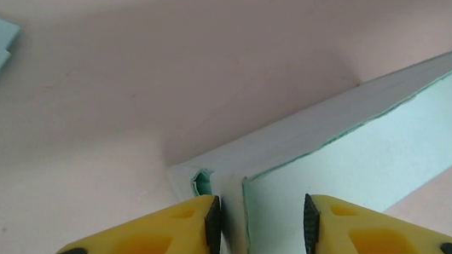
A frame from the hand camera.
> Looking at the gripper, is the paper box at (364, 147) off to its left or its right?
right
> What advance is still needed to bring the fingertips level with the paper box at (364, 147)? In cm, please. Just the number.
3.9
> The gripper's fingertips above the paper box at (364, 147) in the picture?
no
